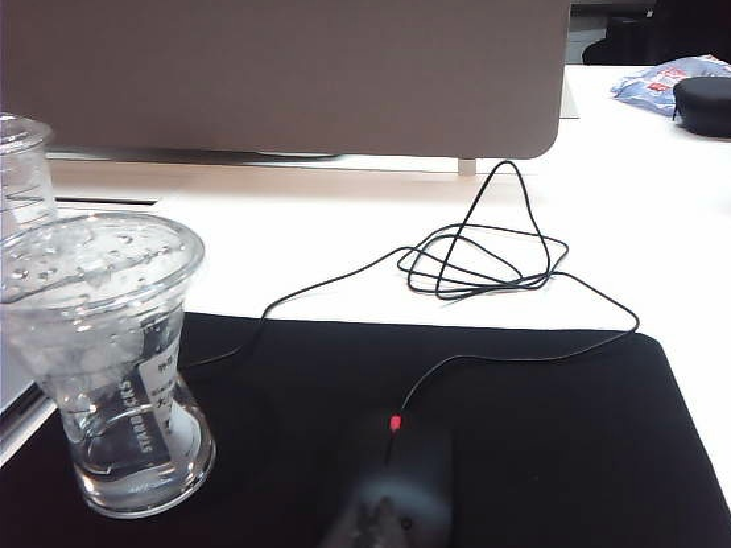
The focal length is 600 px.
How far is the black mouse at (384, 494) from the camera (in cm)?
25.9
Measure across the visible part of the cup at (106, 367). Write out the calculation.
True size ≈ 13.8 cm
Endpoints: (98, 214), (115, 516)
Apparent size = √((115 − 98)² + (516 − 214)²) = 302 px
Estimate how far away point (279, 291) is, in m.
0.47
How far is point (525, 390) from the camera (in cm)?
35.7
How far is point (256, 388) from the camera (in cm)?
36.2
